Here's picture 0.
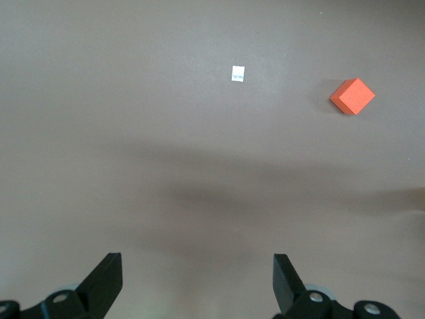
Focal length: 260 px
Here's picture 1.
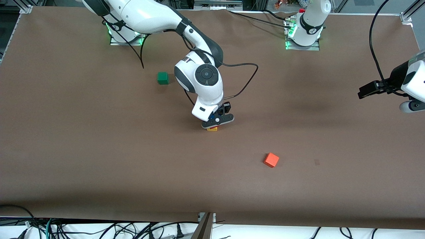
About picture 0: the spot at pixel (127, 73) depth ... 53.3 cm
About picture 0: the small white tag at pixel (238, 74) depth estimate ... 52.6 cm
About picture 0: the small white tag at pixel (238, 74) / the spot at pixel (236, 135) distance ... 12.7 cm
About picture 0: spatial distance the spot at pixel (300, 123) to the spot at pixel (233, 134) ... 14.4 cm
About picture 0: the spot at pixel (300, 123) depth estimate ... 54.4 cm
